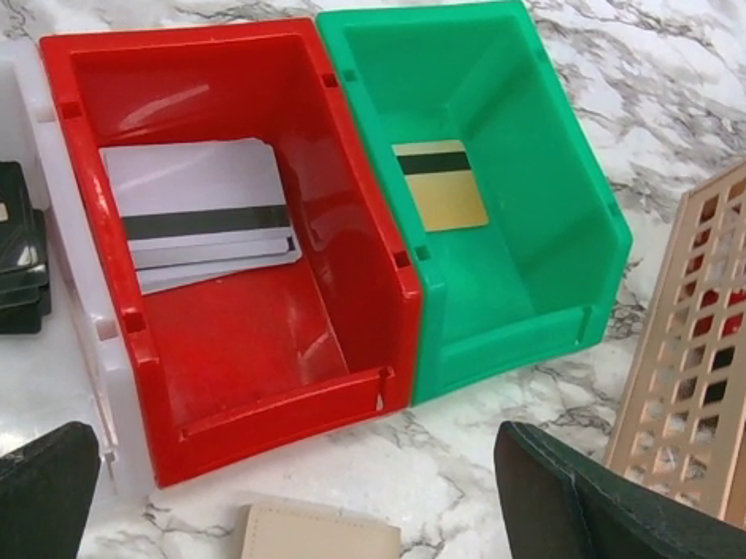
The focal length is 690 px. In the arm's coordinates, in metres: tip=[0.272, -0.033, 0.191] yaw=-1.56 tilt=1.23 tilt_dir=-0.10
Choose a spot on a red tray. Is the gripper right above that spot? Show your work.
Red tray: pixel (272, 350)
Where the gripper would land: (193, 519)
Gap right in the picture ≈ 0.034 m
Gap up in the picture ≈ 0.083 m
Picture right, in the arm's axes = (cos(yaw), sin(yaw)) = (cos(-1.56), sin(-1.56)) = (0.011, -1.000)
Picture up, in the arm's axes = (-sin(yaw), cos(yaw)) = (1.000, 0.011)
Move = gap right × picture right + gap up × picture up = 0.034 × (0.011, -1.000) + 0.083 × (1.000, 0.011) = (0.083, -0.033) m
New position = tip + move = (0.272, -0.033) + (0.083, -0.033) = (0.355, -0.066) m
Distance to move = √(0.083² + (-0.033)²) = 0.089 m
Lined up (within 0.02 m)? 0.089 ≥ 0.02, so no
